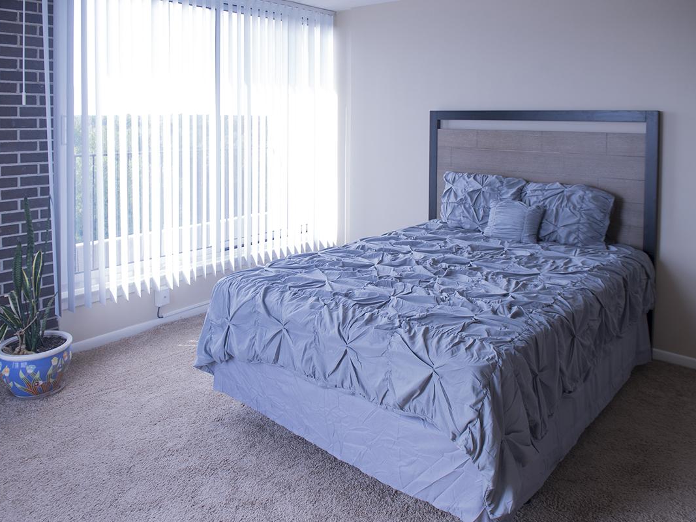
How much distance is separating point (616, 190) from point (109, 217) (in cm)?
298

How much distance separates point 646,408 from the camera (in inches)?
129

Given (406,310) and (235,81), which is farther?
(235,81)

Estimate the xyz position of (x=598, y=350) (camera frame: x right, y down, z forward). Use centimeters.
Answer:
(112, 40, 295)

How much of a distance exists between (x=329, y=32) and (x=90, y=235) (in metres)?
2.64

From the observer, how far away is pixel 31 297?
10.8ft

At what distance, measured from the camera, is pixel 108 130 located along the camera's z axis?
3761mm

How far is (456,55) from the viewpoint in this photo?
15.0ft

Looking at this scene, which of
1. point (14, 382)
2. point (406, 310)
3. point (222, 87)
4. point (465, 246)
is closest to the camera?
point (406, 310)

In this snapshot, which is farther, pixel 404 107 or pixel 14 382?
pixel 404 107

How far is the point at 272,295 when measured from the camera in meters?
2.85

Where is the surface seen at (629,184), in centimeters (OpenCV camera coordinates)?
(163, -44, 385)

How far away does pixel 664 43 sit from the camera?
3647mm

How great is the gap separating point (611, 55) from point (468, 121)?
3.43 feet

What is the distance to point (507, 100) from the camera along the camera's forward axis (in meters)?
4.35

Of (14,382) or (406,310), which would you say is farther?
(14,382)

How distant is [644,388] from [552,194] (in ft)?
4.01

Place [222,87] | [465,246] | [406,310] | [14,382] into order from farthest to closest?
[222,87] → [465,246] → [14,382] → [406,310]

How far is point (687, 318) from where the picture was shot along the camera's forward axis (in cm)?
378

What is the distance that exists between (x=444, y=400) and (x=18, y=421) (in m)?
2.07

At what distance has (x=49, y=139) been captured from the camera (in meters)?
3.54

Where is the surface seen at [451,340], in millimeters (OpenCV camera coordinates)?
(361, 276, 2305)

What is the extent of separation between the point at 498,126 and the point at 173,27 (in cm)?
218
